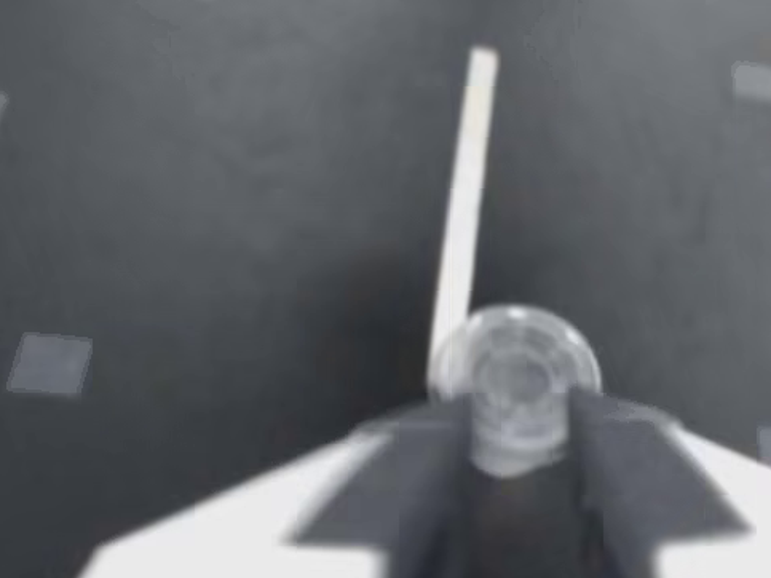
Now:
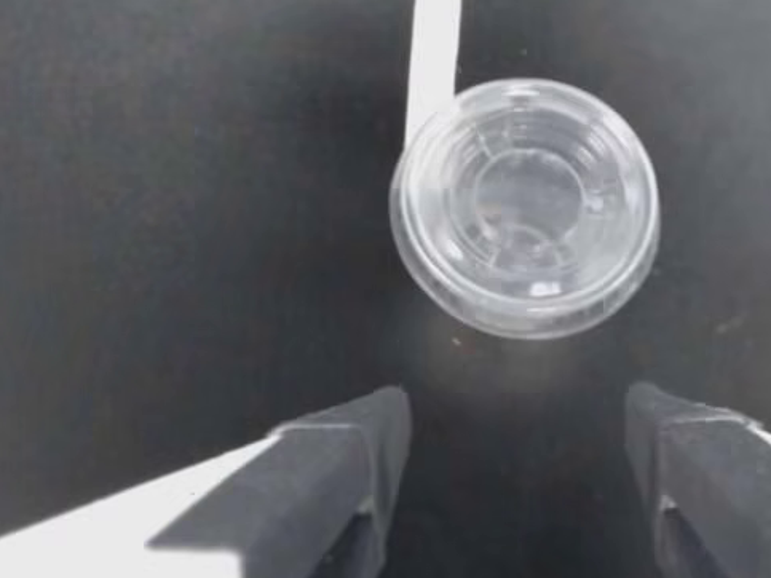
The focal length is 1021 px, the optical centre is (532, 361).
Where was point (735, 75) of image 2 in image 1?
[651, 317]
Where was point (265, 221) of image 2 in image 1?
[325, 395]
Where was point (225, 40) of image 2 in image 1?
[304, 277]
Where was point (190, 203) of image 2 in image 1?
[274, 381]
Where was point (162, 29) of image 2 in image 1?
[261, 268]
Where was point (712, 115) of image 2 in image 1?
[635, 342]
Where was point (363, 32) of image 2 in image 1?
[397, 277]
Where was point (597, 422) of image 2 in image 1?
[552, 541]
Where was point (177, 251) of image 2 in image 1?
[263, 412]
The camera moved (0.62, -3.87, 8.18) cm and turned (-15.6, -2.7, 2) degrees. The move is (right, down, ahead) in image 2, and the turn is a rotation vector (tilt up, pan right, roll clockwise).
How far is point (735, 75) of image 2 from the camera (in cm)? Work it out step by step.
Match in image 1: (651, 317)
Lens distortion: small
With the camera's turn undone = (651, 317) rotated by (15.6, 2.7, -2) degrees = (701, 21)
Shift in y = 21 − 75 = -54 px
Pixels from centre = 21 − 361 = -340 px
Depth = (focal length × move down − pixels from centre × move ahead) / shift = (1021 × (-3.87) − (-340) × 8.18) / (-54) = (-3951.27 − (-2781.2)) / (-54) = -1170.07 / (-54) = 21.7 cm
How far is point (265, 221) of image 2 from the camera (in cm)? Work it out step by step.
Match in image 1: (325, 395)
Lens distortion: small
With the camera's turn undone = (325, 395) rotated by (15.6, 2.7, -2) degrees = (366, 120)
Shift in x = 366 − 265 = 101 px
Pixels from centre = 366 − 532 = -166 px
Depth = (focal length × move right − pixels from centre × move ahead) / shift = (1021 × 0.62 − (-166) × 8.18) / 101 = (633.02 − (-1357.88)) / 101 = 1990.9 / 101 = 19.7 cm
